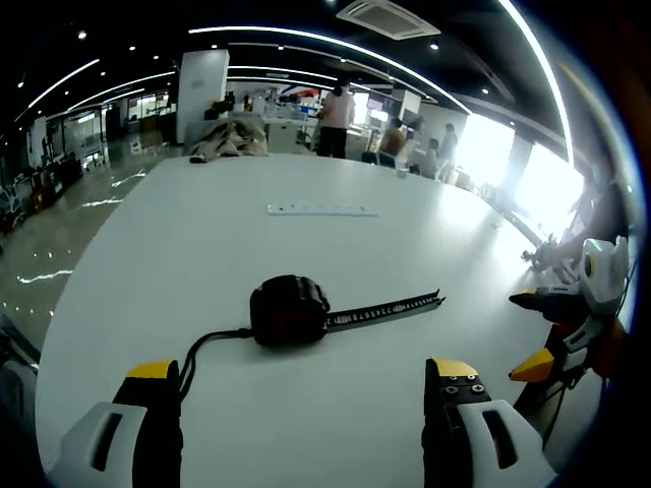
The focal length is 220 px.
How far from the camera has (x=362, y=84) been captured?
17.552 ft

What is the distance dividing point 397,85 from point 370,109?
3.644 metres

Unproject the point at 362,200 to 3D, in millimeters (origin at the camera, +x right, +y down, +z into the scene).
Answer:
(153, -176, 638)

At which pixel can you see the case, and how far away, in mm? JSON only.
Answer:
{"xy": [290, 310], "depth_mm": 203}

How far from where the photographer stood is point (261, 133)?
939 millimetres

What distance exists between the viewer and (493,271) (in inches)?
19.20

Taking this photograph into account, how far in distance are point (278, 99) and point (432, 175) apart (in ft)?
15.386

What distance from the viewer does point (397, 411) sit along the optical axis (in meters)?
0.195

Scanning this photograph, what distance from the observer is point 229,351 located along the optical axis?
22.7cm

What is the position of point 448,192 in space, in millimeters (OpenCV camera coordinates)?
(838, -405, 1106)

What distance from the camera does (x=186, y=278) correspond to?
0.972 feet

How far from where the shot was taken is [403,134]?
2604mm

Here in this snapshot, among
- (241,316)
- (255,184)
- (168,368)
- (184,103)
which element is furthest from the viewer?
(184,103)

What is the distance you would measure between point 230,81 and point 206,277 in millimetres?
6705

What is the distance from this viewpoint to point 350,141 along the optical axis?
3036mm

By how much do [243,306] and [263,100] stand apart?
5.885m

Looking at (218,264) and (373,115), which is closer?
(218,264)

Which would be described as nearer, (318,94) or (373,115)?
(373,115)
